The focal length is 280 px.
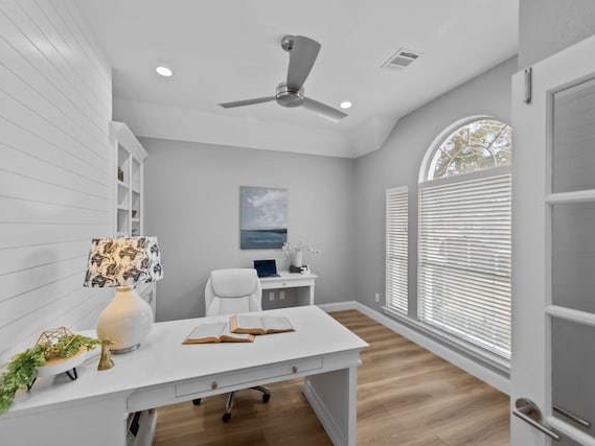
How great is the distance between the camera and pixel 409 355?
2845 mm

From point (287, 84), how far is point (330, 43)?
504 millimetres

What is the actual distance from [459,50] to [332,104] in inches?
51.9

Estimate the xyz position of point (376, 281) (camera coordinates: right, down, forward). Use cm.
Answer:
(115, 84, 393)

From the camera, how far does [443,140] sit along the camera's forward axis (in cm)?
290

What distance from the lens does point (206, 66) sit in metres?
2.41

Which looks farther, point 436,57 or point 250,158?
point 250,158

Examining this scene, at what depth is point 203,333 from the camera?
1584mm

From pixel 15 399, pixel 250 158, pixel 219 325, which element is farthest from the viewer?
pixel 250 158

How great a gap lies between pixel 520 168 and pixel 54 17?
2308mm

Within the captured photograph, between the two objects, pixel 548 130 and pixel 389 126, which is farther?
pixel 389 126

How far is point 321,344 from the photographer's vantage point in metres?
1.48

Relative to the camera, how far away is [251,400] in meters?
2.18

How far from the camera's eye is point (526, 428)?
0.86 metres

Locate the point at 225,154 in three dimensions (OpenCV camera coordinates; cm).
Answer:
(-97, -93, 379)

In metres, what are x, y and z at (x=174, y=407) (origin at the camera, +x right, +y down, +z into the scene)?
(-0.92, 1.39, 2.11)

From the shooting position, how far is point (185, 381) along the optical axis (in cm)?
121

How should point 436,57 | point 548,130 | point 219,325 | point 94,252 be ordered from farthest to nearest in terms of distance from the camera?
1. point 436,57
2. point 219,325
3. point 94,252
4. point 548,130

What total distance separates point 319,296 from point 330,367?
2.84 meters

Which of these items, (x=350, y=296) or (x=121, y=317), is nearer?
(x=121, y=317)

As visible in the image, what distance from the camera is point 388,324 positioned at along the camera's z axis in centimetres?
361

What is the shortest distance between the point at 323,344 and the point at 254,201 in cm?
270

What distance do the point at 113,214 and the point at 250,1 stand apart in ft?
6.26
